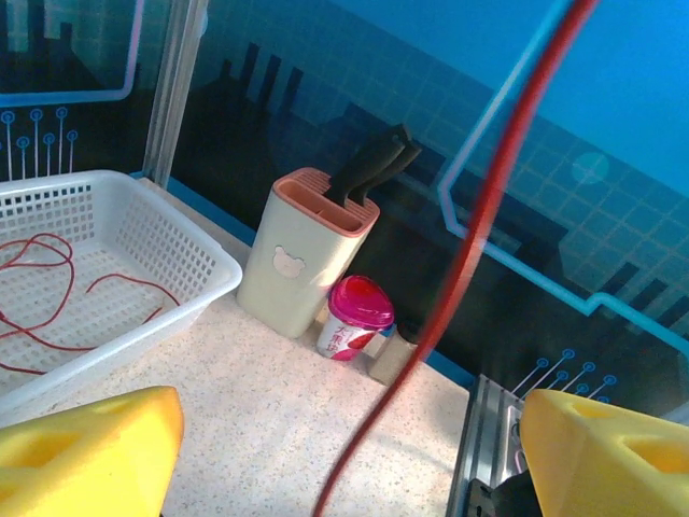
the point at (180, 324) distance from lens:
19.5 inches
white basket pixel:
(160, 281)
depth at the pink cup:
21.9 inches
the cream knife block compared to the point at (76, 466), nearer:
the point at (76, 466)
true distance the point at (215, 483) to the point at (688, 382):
26.4 inches
